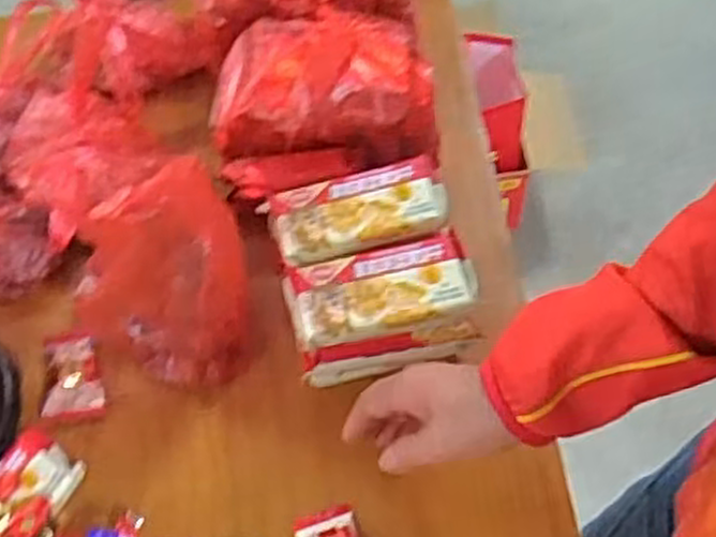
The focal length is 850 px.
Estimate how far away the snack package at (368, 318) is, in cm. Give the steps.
Opposite edges: (294, 335), (479, 289)
Physical size ~ 14.9 cm
Size in the image = sqrt((479 - 294)**2 + (335 - 289)**2) = 191 px
Depth = focal length * physical size / size in the image = 850 * 14.9 / 191 = 66.3 cm
